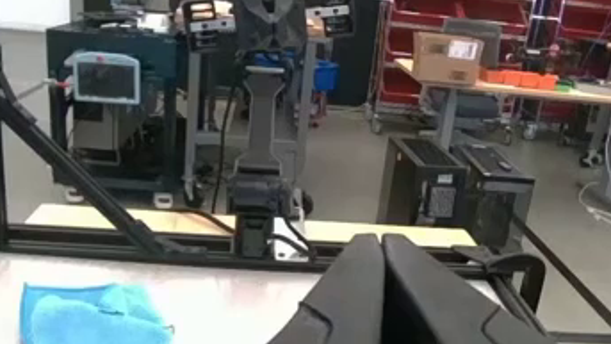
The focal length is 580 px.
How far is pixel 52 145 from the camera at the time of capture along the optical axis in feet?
2.500

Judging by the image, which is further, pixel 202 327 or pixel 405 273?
pixel 202 327

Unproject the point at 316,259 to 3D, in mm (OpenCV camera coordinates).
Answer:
(17, 127, 848)

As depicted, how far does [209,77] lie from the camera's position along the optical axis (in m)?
2.924

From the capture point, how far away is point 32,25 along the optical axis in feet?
15.424

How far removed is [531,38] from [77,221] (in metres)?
4.217

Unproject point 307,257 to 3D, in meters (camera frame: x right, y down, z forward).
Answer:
(0.004, 0.125, 0.849)

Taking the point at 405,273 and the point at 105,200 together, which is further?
the point at 105,200

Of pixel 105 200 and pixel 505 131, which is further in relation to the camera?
pixel 505 131

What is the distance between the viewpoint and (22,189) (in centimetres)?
284.2

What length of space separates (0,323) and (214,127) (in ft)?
8.344

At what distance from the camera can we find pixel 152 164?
9.651ft

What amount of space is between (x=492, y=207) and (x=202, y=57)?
156.6 centimetres

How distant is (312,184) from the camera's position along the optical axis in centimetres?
339.1

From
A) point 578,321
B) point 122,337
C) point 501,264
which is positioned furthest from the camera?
point 578,321

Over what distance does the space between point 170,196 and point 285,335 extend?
280.7 centimetres

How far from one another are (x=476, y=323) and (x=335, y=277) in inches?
0.88

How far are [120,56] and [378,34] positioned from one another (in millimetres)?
2508

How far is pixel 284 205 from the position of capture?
2.779 ft

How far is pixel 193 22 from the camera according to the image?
635mm

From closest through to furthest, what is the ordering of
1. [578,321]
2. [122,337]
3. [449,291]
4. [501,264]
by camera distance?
1. [449,291]
2. [122,337]
3. [501,264]
4. [578,321]

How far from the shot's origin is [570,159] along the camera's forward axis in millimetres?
4589

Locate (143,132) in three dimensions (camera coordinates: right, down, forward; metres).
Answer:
(-0.827, -0.203, 2.975)
